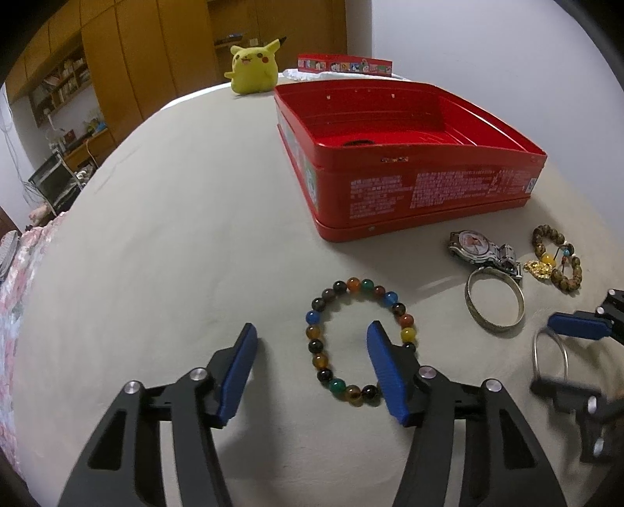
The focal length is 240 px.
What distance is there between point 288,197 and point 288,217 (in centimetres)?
2.4

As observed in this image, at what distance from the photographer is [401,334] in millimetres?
115

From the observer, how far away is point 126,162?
31.3 centimetres

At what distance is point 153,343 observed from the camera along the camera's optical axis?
119 millimetres

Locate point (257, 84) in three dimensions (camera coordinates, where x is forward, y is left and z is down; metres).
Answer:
(0.478, 0.142, -0.468)

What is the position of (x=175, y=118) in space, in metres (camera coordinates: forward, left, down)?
(0.453, 0.349, -0.377)

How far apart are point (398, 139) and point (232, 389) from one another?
31.2cm

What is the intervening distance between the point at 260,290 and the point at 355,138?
23.0cm

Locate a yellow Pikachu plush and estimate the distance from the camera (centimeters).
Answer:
[254,68], 43.2 centimeters

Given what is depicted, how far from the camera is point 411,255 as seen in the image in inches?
5.89

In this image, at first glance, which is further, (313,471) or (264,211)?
(264,211)

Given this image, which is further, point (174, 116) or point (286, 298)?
point (174, 116)

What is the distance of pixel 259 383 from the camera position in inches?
4.18

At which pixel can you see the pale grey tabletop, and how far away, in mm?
(176, 242), 170 mm

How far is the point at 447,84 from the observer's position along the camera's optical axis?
93.9 centimetres

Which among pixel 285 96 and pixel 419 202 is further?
pixel 285 96

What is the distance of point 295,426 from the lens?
0.304 ft

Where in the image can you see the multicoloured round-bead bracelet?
[361,339]

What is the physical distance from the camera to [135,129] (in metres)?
1.407

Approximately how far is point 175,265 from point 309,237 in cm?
10.0
